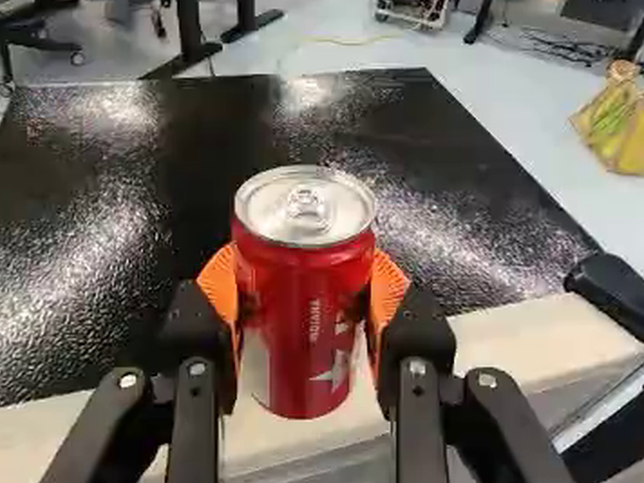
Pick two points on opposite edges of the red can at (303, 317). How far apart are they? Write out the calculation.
Physical size ≈ 11.9 cm
Opposite edges: (303, 167), (303, 418)
Size in the image = 418 − 167 = 251 px
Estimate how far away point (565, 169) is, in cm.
183.0
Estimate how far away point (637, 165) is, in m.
1.81
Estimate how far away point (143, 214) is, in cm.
32.1
